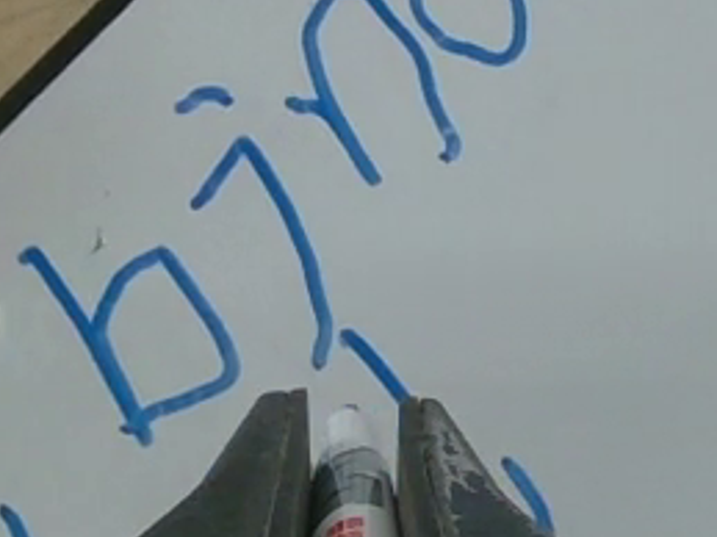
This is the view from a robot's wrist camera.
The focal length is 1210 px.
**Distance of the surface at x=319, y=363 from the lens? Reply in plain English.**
From the lens, the surface at x=319, y=363 is about 281 mm away.

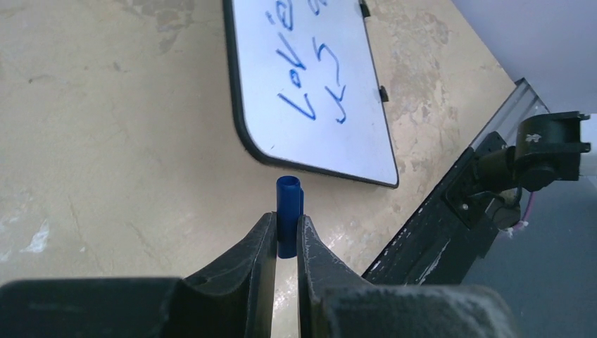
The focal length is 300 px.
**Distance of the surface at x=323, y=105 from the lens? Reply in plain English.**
From the lens, the surface at x=323, y=105 is about 265 mm away.

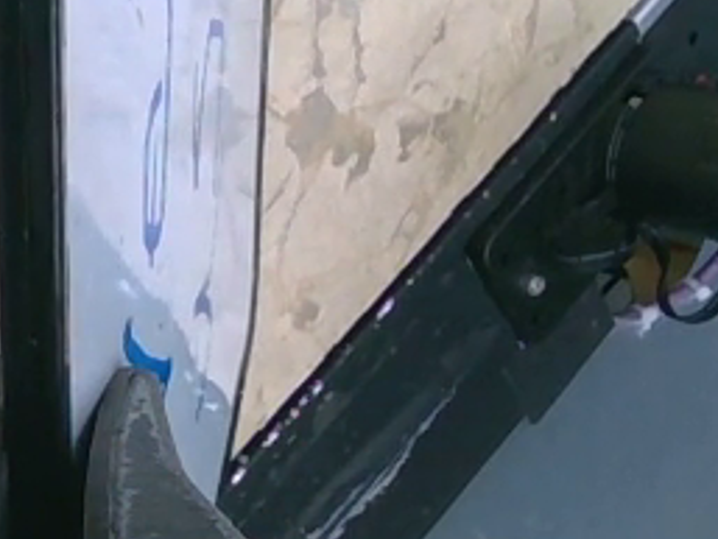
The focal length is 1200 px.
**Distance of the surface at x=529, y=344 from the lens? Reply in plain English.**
From the lens, the surface at x=529, y=344 is about 564 mm away.

